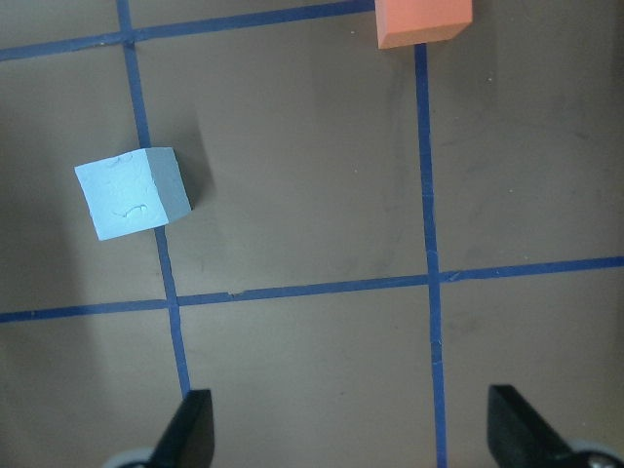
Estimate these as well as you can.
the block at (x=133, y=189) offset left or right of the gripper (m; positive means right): -0.151
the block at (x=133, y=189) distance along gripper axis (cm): 19.6
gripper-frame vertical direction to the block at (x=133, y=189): up
